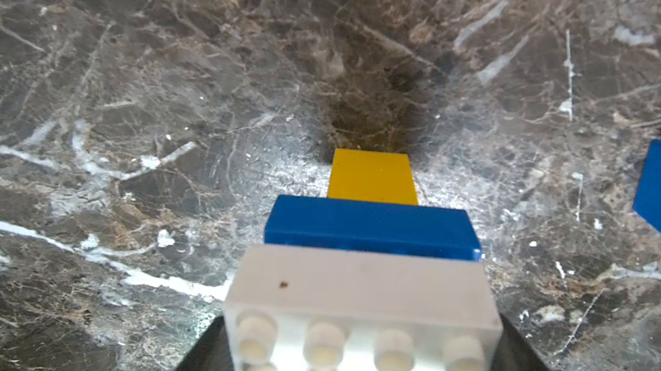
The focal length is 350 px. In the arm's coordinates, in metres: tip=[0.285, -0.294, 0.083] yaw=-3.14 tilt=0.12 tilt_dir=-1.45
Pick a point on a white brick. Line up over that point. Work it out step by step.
White brick: at (363, 302)
Where the gripper would land: (357, 336)
Offset right in the picture ≈ 0.002 m
Offset up in the picture ≈ 0.018 m
Picture right, in the arm's axes = (cos(yaw), sin(yaw)) = (cos(-3.14), sin(-3.14)) = (-1.000, -0.002)
Picture up, in the arm's axes = (-sin(yaw), cos(yaw)) = (0.002, -1.000)
Move = offset right × picture right + offset up × picture up = 0.002 × (-1.000, -0.002) + 0.018 × (0.002, -1.000) = (-0.002, -0.018) m
New position = tip + move = (0.285, -0.294) + (-0.002, -0.018) = (0.283, -0.312) m
Length of the move = √((-0.002)² + (-0.018)²) = 0.018 m
Lined up before moving (within 0.02 m)? 0.018 < 0.02, so yes
